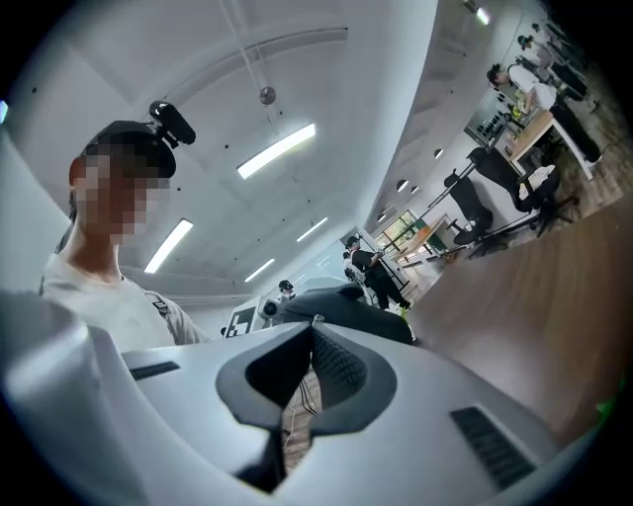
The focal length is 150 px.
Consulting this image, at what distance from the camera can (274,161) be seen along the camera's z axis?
273.3 centimetres

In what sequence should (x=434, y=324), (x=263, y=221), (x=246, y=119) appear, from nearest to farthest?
(x=434, y=324)
(x=246, y=119)
(x=263, y=221)

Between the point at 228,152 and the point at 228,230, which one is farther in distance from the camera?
the point at 228,230

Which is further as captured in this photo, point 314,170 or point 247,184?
point 314,170

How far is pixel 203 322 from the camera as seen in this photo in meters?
3.37

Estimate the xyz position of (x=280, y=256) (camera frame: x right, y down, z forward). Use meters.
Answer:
(-1.319, 0.336, 5.762)

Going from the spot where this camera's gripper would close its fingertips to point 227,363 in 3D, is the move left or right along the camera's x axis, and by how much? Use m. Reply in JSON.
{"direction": "left", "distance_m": 0.046}

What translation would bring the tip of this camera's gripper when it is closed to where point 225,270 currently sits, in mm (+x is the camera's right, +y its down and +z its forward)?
(-3090, 729, 4609)

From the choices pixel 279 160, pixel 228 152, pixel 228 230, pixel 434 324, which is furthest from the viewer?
pixel 228 230

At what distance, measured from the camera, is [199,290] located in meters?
3.74

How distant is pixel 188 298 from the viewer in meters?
3.26

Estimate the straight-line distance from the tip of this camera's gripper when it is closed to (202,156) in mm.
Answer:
2801

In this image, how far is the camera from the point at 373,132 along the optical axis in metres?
2.29

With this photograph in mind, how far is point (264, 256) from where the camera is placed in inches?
219.52

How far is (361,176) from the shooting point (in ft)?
11.92

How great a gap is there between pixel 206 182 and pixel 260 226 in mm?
2124

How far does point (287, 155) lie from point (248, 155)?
0.83 meters

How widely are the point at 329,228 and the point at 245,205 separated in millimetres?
3372

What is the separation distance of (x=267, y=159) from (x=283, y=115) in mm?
1087

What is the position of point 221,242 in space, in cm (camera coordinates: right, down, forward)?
(-248.7, -14.2, 361.6)

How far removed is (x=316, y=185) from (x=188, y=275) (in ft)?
15.46

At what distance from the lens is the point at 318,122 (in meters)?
2.44

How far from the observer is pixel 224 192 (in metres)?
2.58

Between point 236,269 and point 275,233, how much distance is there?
6.688 feet

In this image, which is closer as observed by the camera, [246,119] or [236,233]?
[246,119]

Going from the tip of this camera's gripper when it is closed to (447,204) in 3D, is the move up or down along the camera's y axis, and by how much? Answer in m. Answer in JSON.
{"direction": "up", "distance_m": 0.767}

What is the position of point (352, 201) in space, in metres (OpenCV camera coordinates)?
(1.373, -1.666, 5.063)
